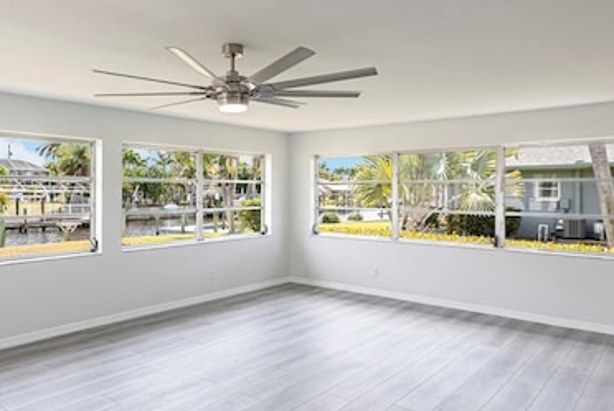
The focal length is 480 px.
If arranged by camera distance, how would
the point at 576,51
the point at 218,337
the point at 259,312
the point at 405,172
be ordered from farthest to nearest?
1. the point at 405,172
2. the point at 259,312
3. the point at 218,337
4. the point at 576,51

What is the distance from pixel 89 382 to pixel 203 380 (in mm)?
889

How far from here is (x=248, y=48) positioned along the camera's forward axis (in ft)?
9.95

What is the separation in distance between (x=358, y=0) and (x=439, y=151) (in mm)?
4473

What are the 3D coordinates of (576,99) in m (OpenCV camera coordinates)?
(2.70, -1.08, 5.26)

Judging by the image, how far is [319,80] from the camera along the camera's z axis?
8.90 ft

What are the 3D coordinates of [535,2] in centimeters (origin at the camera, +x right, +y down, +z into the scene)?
(111, -101, 252)

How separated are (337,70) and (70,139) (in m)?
3.06

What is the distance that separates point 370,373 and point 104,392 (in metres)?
2.11

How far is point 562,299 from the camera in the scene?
5773 mm

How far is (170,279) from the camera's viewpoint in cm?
593

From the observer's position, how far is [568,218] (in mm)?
5852

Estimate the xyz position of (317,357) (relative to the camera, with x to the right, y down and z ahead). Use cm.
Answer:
(7, 137, 446)

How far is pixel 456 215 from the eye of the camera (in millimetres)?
6628

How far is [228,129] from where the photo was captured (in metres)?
6.72

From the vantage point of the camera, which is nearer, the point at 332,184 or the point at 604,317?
the point at 604,317

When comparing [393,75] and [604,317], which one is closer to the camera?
[393,75]

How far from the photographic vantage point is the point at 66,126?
478 cm

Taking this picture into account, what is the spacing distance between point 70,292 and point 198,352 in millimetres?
1614

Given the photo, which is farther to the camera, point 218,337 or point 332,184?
point 332,184

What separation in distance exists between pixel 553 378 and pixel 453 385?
2.86 feet

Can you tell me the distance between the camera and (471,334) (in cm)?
534

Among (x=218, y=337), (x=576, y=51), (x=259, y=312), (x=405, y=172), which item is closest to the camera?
(x=576, y=51)
